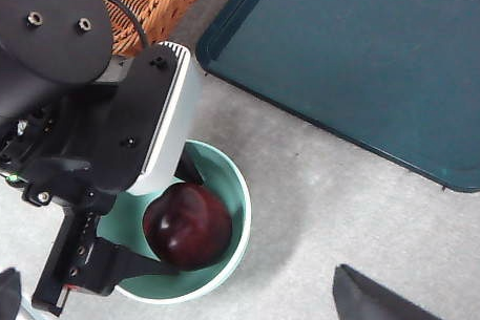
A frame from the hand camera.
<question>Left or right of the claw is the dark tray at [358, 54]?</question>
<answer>Right.</answer>
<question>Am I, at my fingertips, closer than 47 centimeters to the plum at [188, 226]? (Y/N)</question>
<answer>Y.</answer>
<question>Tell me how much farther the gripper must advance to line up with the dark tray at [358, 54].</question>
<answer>289 millimeters.</answer>
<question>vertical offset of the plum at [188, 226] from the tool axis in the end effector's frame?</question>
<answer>79 millimeters down.</answer>
